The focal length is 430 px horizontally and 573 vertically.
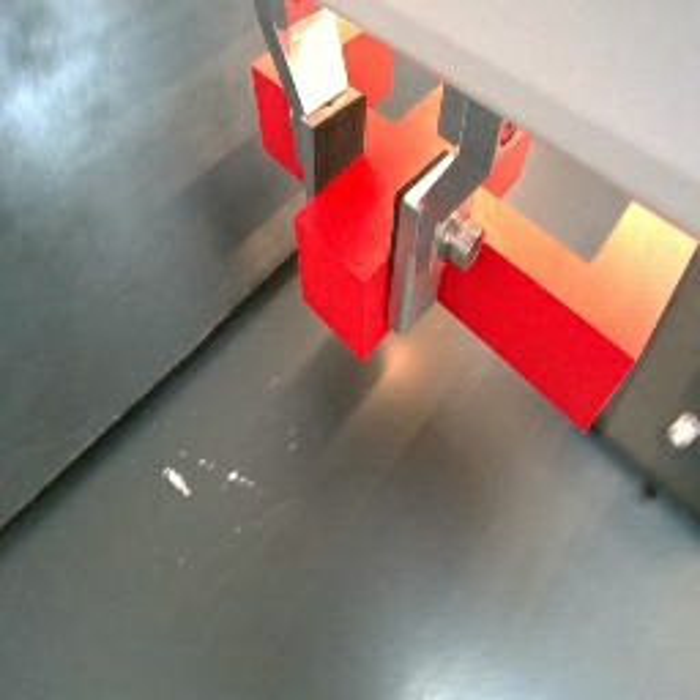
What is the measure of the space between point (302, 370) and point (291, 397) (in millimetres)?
14

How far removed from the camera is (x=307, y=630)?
17.7 centimetres

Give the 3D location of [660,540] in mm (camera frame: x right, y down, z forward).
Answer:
(140, 62, 187)

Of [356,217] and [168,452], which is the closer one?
[356,217]

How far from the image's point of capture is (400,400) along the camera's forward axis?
22.3 centimetres

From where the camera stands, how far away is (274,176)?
0.830ft

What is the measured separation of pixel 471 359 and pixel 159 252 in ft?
0.561

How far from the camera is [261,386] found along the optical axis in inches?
9.05

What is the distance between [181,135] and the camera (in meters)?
0.228

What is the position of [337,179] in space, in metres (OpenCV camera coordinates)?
(-0.001, -0.045, 0.146)

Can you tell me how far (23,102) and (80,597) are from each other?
17.1 centimetres

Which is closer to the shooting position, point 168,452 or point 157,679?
point 157,679

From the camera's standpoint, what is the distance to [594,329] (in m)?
0.119

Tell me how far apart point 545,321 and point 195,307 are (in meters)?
0.175

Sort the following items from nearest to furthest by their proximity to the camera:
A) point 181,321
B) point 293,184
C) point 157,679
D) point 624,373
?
1. point 624,373
2. point 157,679
3. point 181,321
4. point 293,184

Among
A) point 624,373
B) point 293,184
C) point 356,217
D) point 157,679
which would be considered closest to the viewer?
point 624,373

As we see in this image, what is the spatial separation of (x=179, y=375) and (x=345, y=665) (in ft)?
0.459

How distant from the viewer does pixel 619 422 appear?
8.02 inches

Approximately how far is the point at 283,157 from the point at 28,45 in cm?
12.6

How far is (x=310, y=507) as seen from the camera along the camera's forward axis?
20.0 cm

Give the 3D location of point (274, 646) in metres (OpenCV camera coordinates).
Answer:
(-0.028, 0.091, 0.175)

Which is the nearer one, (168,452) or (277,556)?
(277,556)

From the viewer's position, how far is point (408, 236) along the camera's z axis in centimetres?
11.9
